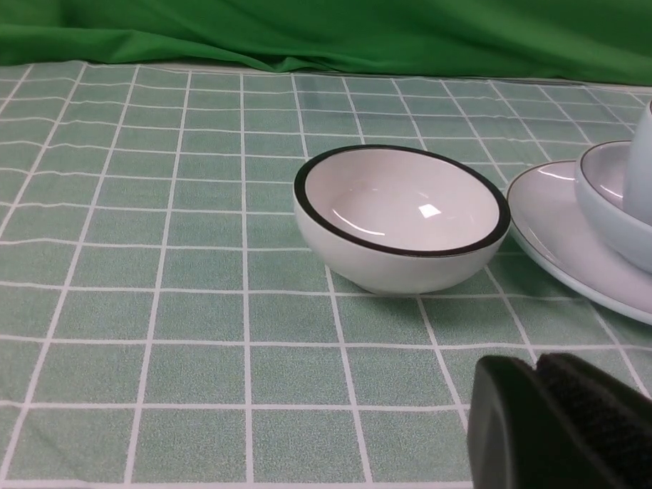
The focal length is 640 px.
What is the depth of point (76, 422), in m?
0.269
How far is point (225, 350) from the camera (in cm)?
30.8
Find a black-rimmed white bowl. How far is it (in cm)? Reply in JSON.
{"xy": [400, 213], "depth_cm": 37.4}
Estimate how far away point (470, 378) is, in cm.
30.5
